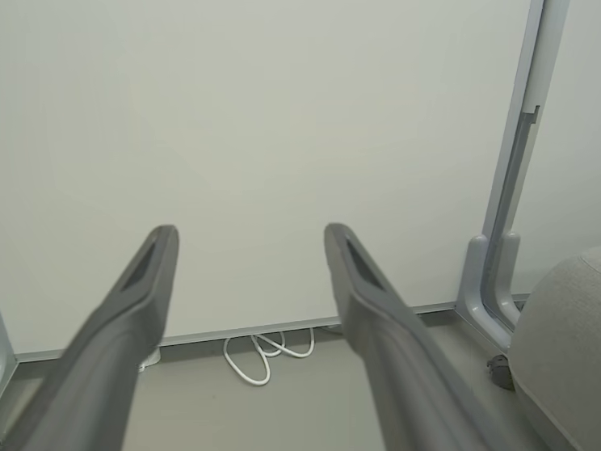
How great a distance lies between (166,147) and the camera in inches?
24.71

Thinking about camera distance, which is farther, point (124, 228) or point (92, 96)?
point (124, 228)

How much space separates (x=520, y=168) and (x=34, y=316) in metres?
0.980

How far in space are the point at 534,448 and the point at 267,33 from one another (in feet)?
2.633

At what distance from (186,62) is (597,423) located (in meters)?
0.742

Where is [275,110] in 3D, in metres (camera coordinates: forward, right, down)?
(0.650, -0.040, -0.191)

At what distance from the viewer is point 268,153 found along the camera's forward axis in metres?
0.678

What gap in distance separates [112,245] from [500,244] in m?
0.791

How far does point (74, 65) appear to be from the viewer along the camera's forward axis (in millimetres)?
545

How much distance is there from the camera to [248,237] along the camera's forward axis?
2.405 ft

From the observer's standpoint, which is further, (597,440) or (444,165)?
(444,165)

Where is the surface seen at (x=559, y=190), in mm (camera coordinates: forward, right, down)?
(877, 546, -75)

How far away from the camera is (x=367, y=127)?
2.311ft

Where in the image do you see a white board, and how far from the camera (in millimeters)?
(232, 90), 619 millimeters

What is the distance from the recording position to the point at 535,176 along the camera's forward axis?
2.777 ft

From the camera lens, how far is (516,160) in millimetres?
820

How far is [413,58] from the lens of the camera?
0.675 metres

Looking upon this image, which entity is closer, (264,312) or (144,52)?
(144,52)
